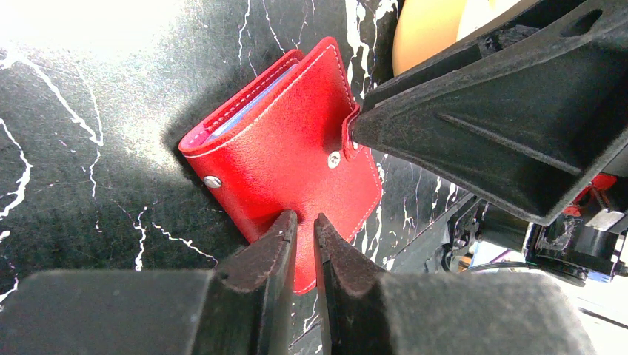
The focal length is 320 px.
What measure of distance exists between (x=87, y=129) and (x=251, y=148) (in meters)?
0.051

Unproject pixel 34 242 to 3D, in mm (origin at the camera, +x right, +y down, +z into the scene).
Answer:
(-79, 18, 92)

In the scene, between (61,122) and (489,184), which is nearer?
(61,122)

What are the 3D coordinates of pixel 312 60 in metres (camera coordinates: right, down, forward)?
(0.002, -0.048, 0.127)

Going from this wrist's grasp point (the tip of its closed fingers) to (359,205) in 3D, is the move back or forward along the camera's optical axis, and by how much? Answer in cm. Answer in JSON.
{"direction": "forward", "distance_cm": 3.4}

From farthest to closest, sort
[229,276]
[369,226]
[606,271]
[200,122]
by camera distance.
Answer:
[606,271], [369,226], [200,122], [229,276]

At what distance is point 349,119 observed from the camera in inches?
5.99

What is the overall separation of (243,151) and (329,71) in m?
0.052

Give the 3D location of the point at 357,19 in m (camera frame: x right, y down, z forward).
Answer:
(0.026, -0.087, 0.171)

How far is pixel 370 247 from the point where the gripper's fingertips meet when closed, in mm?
109

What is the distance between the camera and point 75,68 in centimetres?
8.9

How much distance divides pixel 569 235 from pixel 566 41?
343 millimetres

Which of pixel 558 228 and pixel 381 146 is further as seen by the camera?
pixel 558 228

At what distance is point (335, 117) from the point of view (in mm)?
147

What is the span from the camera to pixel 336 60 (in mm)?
138

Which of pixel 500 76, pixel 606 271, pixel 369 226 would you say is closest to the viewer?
pixel 500 76

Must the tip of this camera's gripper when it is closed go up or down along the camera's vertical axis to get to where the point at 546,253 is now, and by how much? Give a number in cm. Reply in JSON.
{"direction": "down", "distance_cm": 6.3}

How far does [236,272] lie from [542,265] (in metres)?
0.407

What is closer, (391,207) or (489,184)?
(489,184)

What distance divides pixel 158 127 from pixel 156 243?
4.3 centimetres

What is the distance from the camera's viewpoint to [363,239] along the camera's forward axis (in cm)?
23.1

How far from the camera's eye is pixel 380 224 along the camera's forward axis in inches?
9.56

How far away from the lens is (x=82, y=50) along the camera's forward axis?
0.295 ft

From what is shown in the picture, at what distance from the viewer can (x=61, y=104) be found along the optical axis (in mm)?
89

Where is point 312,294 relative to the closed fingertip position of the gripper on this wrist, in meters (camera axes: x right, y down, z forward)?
(0.005, 0.054, 0.050)

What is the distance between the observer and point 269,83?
13.5 centimetres
